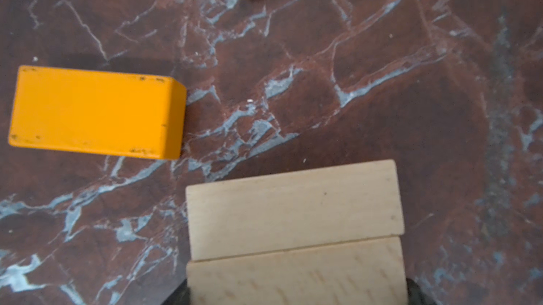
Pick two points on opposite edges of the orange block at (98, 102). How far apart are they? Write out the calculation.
Real span ≈ 2.8 cm
Edge pixels: (94, 153), (101, 71)
Span in pixels = sqrt((101 - 94)^2 + (153 - 71)^2) = 82 px
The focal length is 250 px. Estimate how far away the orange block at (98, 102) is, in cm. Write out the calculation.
Distance from the camera = focal length * real span / span in pixels = 250 * 2.8 / 82 = 8.5 cm
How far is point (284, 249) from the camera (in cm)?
8.5
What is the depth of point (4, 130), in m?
0.104
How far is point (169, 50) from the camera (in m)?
0.106
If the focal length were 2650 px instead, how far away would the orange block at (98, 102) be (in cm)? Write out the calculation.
Distance from the camera = focal length * real span / span in pixels = 2650 * 2.8 / 82 = 90.5 cm
